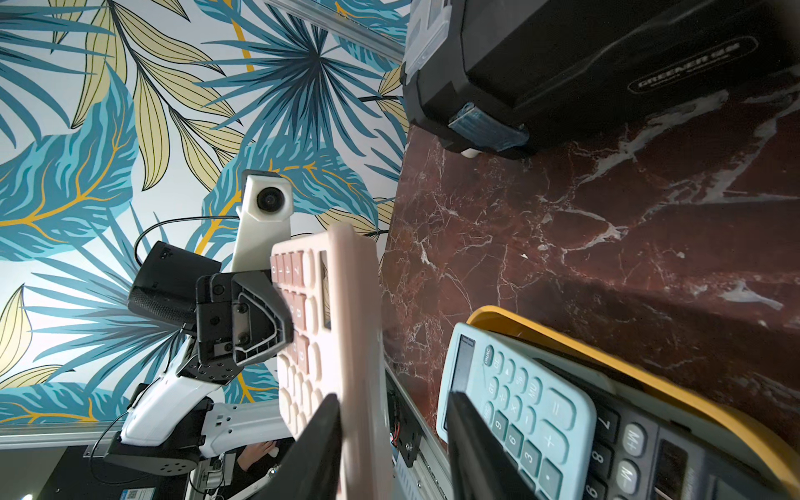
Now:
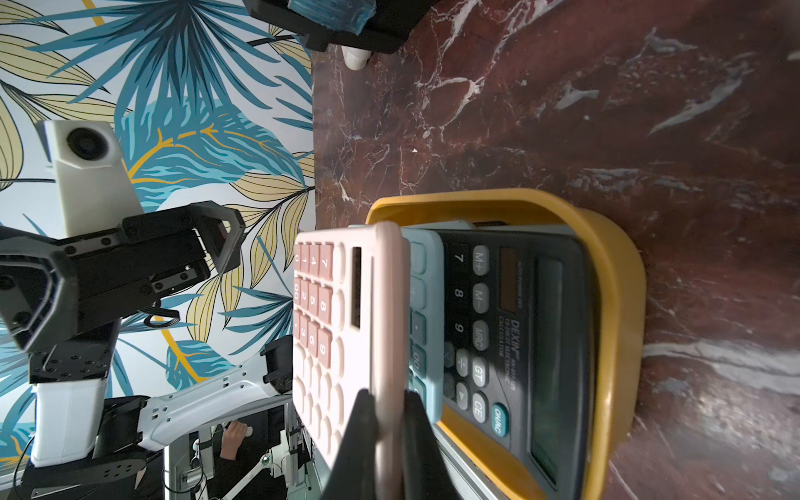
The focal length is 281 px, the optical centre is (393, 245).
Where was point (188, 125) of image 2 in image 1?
[295, 160]
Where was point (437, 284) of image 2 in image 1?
[585, 449]
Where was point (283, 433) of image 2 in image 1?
hidden
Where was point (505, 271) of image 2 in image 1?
[664, 465]
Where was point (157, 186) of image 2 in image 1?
hidden
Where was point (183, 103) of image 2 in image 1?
[295, 141]
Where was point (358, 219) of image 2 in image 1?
[437, 287]
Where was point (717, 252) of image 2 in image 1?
out of view
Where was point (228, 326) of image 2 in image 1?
hidden
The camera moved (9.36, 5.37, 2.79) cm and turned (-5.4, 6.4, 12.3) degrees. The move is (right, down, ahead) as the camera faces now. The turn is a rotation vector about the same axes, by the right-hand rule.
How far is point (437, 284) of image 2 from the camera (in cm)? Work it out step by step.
Same point in image 1: (585, 449)
Lens distortion: small, but non-square pixels can throw off triangulation
Estimated depth ≈ 17.0 cm
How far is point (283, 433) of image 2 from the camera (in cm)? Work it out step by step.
Same point in image 1: hidden, so can't triangulate
Estimated depth ≈ 130.3 cm
